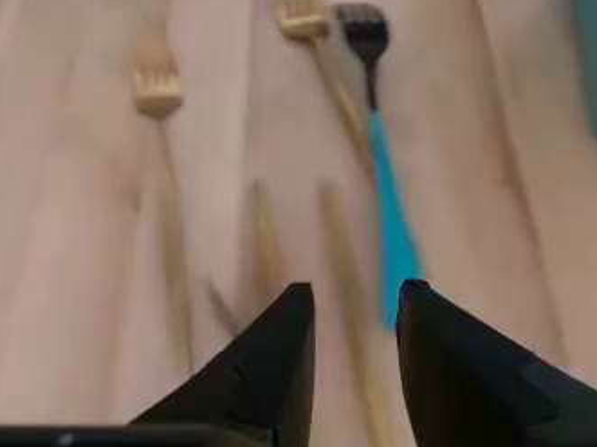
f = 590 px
range to the blue-handled utensil from gripper tips: 24 cm
tool tip to the gold fork near (303, 20): 25 cm
measured fingertip distance to the blue handle: 15 cm
